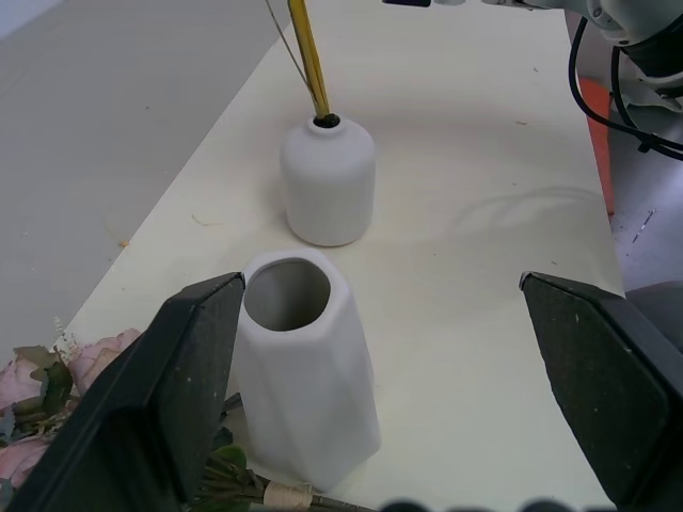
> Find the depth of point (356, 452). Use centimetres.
21.8 centimetres
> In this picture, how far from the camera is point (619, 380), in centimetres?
6.8 centimetres
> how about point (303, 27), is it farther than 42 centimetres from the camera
no
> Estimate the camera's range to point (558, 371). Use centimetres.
8.8 centimetres
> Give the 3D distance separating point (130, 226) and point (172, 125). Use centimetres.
14.5 centimetres
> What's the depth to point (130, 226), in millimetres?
359 millimetres
